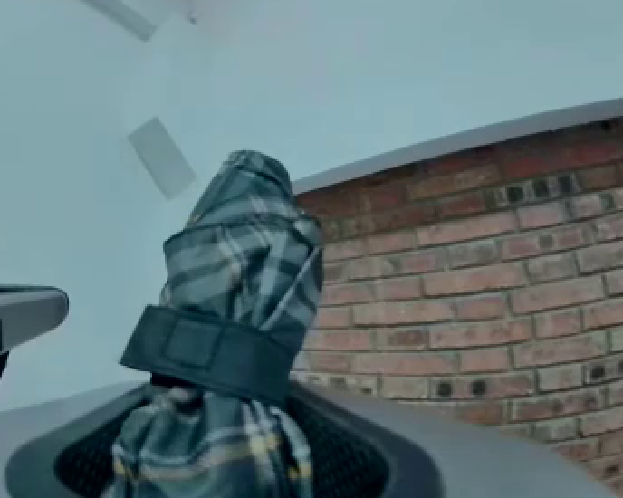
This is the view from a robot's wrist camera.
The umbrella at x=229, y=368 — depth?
7.8 centimetres
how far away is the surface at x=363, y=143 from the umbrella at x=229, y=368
62.7 centimetres
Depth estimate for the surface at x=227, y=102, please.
79.7 centimetres
